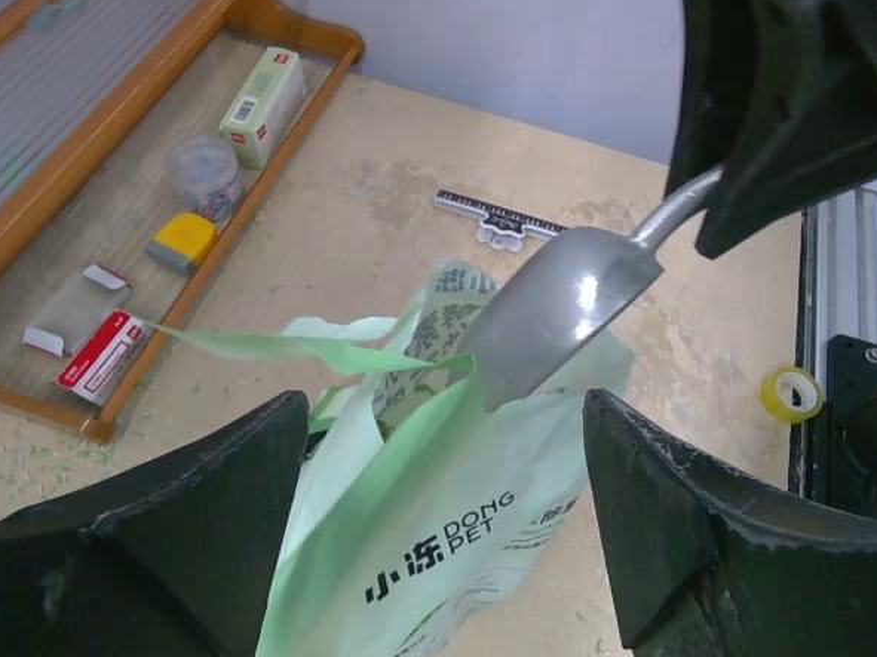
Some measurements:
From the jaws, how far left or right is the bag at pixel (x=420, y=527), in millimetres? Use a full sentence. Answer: The left-right offset of the bag at pixel (x=420, y=527) with respect to the end effector is 13mm to the left.
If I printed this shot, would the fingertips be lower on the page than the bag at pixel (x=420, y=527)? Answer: No.
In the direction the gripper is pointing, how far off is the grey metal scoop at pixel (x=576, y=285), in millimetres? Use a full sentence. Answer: Projected onto the approach axis, the distance from the fingertips to the grey metal scoop at pixel (x=576, y=285) comes to 68mm.
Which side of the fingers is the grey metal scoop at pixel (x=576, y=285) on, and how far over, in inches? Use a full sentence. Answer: Relative to the jaws, the side-to-side position of the grey metal scoop at pixel (x=576, y=285) is 1.8in to the right.
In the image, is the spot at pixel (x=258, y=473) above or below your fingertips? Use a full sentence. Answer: In the image, the spot at pixel (x=258, y=473) is below the fingertips.
